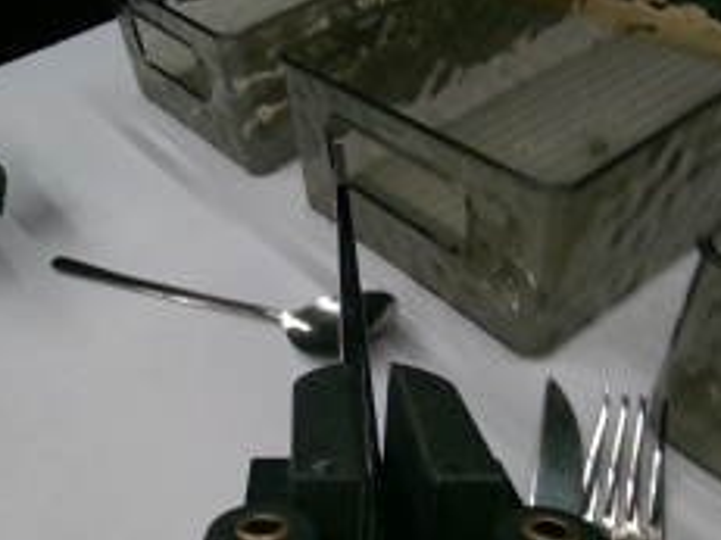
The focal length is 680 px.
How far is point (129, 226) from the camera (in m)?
0.356
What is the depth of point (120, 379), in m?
0.282
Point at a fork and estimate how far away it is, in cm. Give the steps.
Position in the image: (622, 463)
Opposite edges: (585, 483), (663, 483)
Size in the image = 663 - 585 = 78 px
True size ≈ 2.3 cm
Depth = focal length * true size / size in the image = 680 * 2.3 / 78 = 20.1 cm
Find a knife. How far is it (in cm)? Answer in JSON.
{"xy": [554, 485], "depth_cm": 21.6}
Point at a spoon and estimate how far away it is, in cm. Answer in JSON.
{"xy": [310, 326], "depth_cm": 26.8}
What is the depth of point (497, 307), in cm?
25.1
